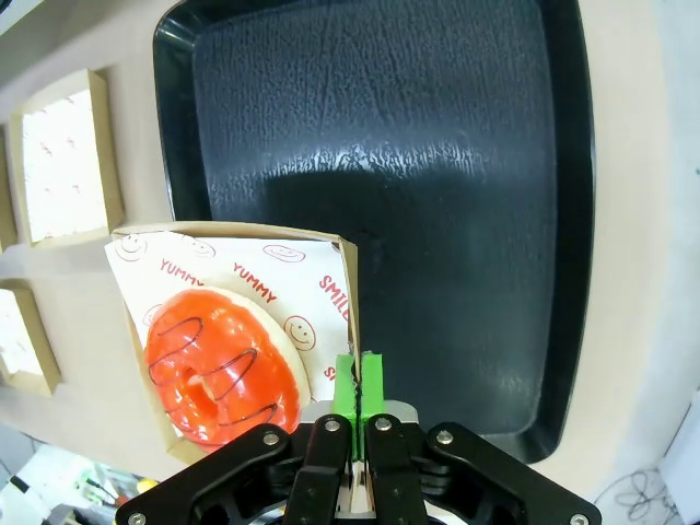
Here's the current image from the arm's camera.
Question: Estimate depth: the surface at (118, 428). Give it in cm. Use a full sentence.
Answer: The z-distance from the camera to the surface at (118, 428) is 40.3 cm.

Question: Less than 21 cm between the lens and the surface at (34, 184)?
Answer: No

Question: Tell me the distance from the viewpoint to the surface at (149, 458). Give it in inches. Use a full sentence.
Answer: In camera coordinates, the surface at (149, 458) has a depth of 16.2 in.

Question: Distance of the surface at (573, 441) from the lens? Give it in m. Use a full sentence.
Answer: From the viewpoint of this photo, the surface at (573, 441) is 0.310 m away.

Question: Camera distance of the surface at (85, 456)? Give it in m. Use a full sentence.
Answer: The camera sees the surface at (85, 456) at a depth of 0.452 m.

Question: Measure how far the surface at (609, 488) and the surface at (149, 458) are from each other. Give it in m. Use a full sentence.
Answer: Measured point to point, the surface at (609, 488) and the surface at (149, 458) are 0.543 m apart.

